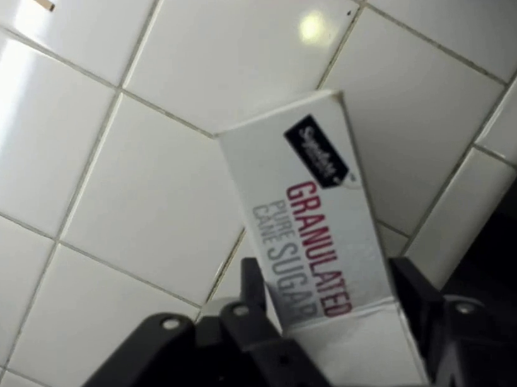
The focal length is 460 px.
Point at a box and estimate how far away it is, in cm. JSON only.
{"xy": [290, 153], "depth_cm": 13.9}
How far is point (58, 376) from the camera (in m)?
0.341
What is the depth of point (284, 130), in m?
0.137
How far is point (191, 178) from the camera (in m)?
0.303
